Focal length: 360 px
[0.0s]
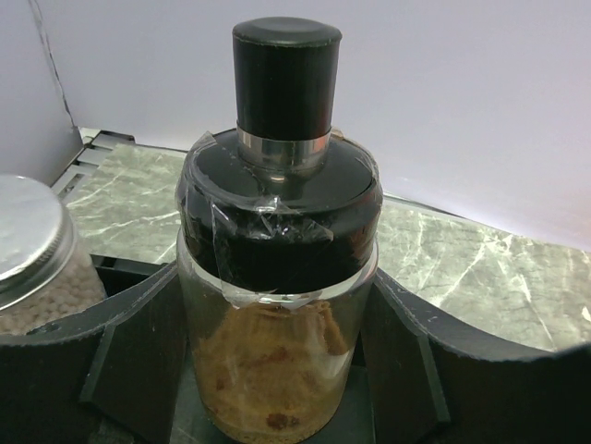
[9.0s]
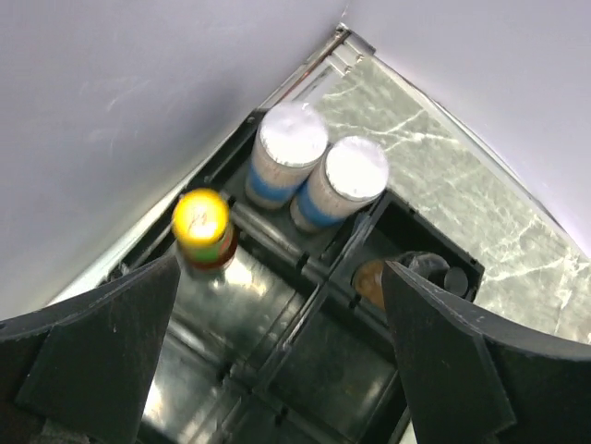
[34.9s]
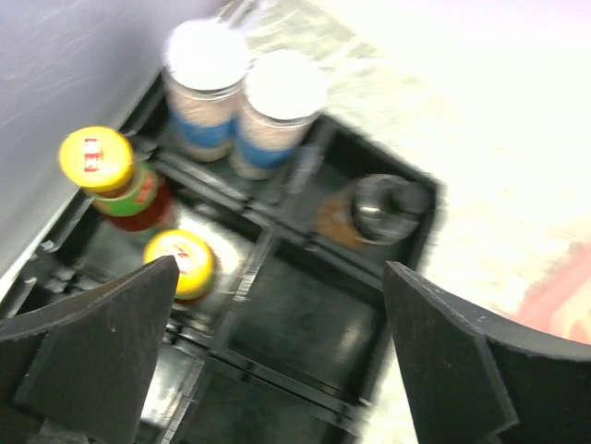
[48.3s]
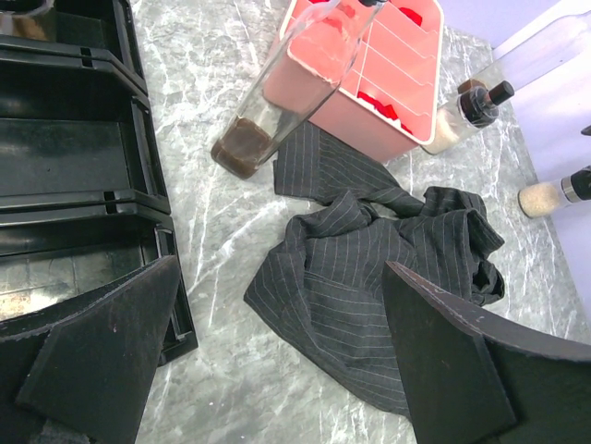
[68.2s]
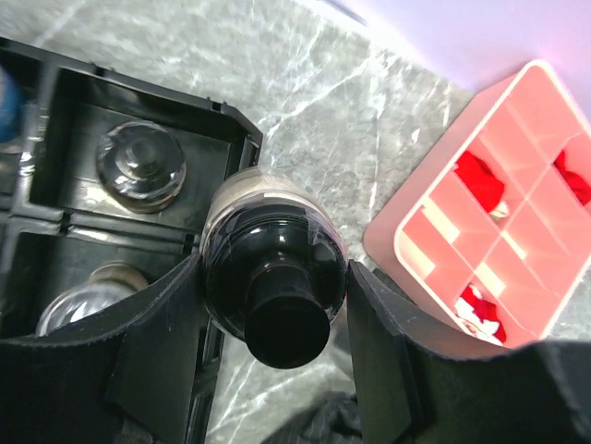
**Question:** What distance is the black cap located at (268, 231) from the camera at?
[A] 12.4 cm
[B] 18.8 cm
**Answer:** [A] 12.4 cm

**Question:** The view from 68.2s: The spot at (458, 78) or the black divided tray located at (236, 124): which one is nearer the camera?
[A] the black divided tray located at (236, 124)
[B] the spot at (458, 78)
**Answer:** [A] the black divided tray located at (236, 124)

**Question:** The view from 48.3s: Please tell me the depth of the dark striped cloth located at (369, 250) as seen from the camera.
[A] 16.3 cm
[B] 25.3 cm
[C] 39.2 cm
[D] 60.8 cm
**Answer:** [C] 39.2 cm

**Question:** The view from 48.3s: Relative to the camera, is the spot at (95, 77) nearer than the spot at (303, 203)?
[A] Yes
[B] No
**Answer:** [A] Yes

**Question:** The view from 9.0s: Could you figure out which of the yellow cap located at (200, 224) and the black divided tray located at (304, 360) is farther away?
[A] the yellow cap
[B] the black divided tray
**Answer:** [B] the black divided tray

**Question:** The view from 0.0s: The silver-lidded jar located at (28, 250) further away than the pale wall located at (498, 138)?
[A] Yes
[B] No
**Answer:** [B] No

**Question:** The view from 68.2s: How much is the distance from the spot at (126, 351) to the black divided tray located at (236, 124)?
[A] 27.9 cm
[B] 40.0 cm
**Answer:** [A] 27.9 cm

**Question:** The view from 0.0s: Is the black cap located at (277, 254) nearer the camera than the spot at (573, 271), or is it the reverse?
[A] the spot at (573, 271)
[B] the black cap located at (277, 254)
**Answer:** [B] the black cap located at (277, 254)

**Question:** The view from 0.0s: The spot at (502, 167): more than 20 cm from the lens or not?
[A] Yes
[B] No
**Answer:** [A] Yes

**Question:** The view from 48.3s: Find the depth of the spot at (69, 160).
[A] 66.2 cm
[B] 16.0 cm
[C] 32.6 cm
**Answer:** [C] 32.6 cm

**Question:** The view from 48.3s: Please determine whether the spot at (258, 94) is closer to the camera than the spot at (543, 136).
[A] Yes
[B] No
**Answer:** [A] Yes

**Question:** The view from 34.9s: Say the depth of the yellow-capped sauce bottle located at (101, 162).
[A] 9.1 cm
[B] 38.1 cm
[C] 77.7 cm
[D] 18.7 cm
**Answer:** [D] 18.7 cm

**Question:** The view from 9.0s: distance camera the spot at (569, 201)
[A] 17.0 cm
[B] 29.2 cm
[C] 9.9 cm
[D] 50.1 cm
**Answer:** [D] 50.1 cm

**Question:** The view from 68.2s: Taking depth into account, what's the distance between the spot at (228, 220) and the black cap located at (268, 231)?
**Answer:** 1.8 cm

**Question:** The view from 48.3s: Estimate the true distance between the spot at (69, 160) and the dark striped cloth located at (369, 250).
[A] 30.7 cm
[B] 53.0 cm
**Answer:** [A] 30.7 cm

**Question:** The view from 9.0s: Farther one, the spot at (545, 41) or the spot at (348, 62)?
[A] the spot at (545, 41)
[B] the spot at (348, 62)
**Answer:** [B] the spot at (348, 62)

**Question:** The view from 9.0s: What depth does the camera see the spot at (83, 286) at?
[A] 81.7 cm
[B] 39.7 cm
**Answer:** [B] 39.7 cm

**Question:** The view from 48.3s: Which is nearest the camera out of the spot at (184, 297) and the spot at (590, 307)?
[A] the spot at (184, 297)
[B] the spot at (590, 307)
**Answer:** [A] the spot at (184, 297)

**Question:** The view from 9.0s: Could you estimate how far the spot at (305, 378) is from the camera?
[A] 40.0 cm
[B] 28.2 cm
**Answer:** [A] 40.0 cm

